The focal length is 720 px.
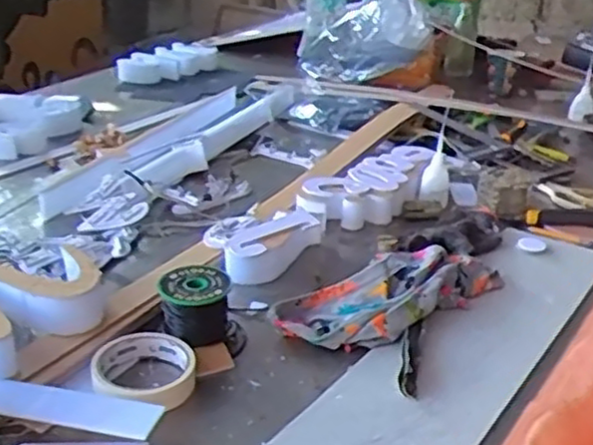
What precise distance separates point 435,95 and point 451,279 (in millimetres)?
762

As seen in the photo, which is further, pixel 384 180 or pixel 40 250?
pixel 384 180

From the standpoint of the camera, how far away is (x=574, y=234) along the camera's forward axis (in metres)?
0.967

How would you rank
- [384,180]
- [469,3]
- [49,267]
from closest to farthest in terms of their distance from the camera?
1. [49,267]
2. [384,180]
3. [469,3]

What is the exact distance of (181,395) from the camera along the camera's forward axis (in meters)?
0.626

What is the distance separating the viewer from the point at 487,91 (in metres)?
1.677

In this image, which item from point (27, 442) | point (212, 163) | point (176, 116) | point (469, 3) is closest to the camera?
point (27, 442)

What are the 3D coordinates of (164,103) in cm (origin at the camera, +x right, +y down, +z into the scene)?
(-26.1, -23.6, 143.5)

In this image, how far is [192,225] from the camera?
95.6cm

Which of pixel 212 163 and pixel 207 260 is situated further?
pixel 212 163

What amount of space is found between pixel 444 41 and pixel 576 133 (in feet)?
1.727

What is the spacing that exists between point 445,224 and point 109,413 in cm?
52.1

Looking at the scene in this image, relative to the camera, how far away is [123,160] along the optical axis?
1.036 meters

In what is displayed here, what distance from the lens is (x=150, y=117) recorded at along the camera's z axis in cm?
135.6

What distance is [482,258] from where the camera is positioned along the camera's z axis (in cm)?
88.0

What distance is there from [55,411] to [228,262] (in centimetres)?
27.4

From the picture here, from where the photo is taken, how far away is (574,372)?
0.336 metres

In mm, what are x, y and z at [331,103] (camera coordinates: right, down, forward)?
(68, -232, 1405)

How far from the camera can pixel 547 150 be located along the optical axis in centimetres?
129.9

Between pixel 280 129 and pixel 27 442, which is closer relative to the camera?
pixel 27 442

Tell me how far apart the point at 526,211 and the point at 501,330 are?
12.30 inches

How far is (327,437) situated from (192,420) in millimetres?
114

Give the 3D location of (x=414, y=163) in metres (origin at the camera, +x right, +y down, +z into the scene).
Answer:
(0.178, -0.090, 1.089)
